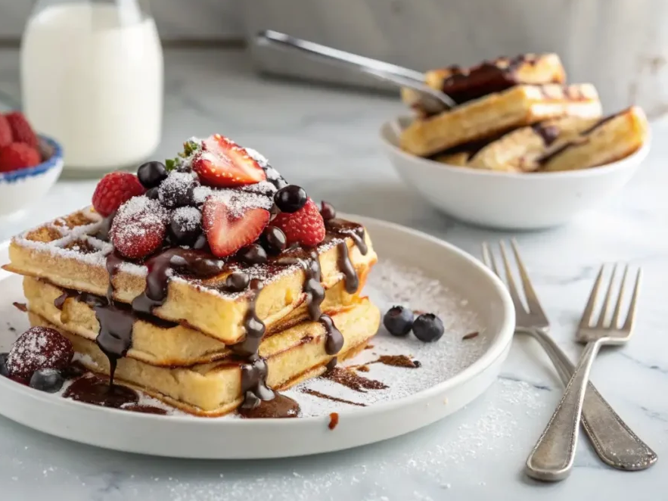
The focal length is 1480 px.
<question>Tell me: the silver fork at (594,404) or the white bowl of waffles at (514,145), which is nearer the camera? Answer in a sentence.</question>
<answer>In the comparison between the silver fork at (594,404) and the white bowl of waffles at (514,145), the closer to the camera is the silver fork.</answer>
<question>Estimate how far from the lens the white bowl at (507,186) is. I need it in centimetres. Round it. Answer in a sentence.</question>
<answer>The white bowl at (507,186) has a depth from the camera of 87 centimeters.</answer>
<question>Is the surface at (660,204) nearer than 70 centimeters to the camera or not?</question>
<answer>nope</answer>
